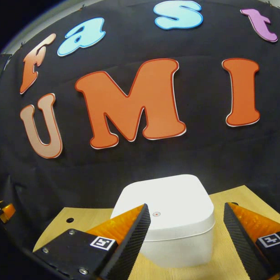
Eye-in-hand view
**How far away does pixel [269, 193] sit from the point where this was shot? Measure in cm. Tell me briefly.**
The camera depth at pixel [269, 193] is 47.7 cm.

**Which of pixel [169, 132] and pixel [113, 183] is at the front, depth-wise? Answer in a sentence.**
Pixel [169, 132] and pixel [113, 183] differ in depth, and the closer of them is pixel [169, 132].

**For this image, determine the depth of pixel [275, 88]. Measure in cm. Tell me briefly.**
Measured from the camera, pixel [275, 88] is 33.0 cm away.

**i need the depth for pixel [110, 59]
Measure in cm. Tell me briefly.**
Pixel [110, 59] sits 39.4 cm from the camera.

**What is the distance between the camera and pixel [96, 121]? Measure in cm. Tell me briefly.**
Along the camera's viewing axis, pixel [96, 121] is 47.1 cm out.

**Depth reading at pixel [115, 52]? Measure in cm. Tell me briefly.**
The distance from the camera to pixel [115, 52] is 38.3 cm.

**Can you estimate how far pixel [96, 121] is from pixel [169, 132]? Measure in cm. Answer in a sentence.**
In the real scene, pixel [169, 132] and pixel [96, 121] are separated by 24.4 cm, point to point.

